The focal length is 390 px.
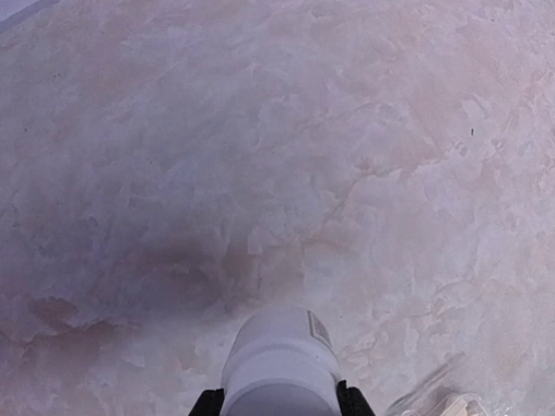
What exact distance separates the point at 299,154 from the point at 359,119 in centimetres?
4.0

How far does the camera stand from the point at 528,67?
230 millimetres

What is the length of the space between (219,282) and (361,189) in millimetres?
84

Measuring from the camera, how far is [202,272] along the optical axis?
17.7 centimetres

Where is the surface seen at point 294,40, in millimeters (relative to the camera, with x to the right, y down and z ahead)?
(10, -99, 215)

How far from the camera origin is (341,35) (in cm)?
21.9

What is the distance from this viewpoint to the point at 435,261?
0.19 m

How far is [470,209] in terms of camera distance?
0.20 metres

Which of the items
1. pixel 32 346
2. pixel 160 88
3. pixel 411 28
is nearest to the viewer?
pixel 32 346

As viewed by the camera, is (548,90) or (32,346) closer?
(32,346)

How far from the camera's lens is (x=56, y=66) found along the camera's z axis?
0.20 meters

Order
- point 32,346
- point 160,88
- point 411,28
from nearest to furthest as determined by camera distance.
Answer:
point 32,346 → point 160,88 → point 411,28

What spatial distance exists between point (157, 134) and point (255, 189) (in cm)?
5.9

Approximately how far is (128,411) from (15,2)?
0.30 m

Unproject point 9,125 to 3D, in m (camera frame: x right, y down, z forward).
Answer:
(-0.160, -0.050, 0.189)

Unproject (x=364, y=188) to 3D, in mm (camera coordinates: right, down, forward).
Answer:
(44, -10, 194)

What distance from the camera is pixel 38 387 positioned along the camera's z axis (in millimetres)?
154

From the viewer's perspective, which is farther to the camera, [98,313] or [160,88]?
[160,88]

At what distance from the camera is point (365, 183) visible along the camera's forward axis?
0.20 meters

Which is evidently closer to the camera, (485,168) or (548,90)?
(485,168)

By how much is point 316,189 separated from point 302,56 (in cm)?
8.2

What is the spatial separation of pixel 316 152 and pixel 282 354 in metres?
0.13

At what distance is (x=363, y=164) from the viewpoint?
19.7 cm
